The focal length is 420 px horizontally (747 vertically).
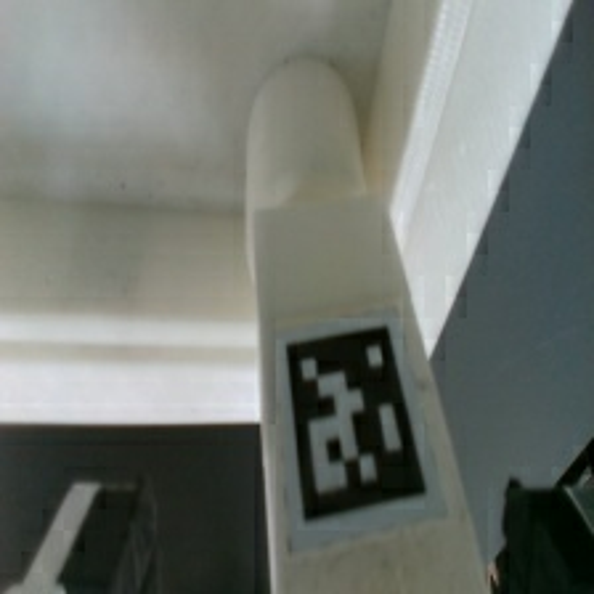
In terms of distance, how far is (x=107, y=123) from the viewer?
119mm

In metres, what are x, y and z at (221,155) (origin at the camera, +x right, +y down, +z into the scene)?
(-0.024, -0.023, 0.127)

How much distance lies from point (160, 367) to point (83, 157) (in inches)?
1.61

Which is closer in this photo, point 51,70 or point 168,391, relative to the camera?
point 51,70

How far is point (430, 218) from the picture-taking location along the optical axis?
11.0 cm

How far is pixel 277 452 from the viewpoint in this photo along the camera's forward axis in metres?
0.072

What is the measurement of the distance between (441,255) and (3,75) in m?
0.120

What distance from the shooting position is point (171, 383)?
0.131m

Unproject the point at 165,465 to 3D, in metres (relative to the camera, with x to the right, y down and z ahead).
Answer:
(-0.068, 0.049, 0.212)

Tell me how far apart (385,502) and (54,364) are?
10.2 centimetres

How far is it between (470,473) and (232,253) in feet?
0.605

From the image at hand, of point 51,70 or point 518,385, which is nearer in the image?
point 51,70

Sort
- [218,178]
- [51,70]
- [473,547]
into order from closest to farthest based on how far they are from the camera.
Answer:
[473,547] → [51,70] → [218,178]

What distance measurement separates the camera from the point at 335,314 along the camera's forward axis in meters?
0.084

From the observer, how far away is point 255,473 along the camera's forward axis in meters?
0.225

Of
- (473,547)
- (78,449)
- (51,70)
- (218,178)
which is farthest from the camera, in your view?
(78,449)

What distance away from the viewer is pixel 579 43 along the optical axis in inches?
4.91

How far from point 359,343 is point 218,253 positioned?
0.064 meters

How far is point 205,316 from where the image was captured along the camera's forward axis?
123mm

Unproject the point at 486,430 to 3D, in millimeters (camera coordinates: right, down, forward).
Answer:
(101, 43, 229)

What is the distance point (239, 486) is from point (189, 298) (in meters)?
0.122

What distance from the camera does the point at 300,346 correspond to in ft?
0.264

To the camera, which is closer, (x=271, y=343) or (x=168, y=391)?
(x=271, y=343)
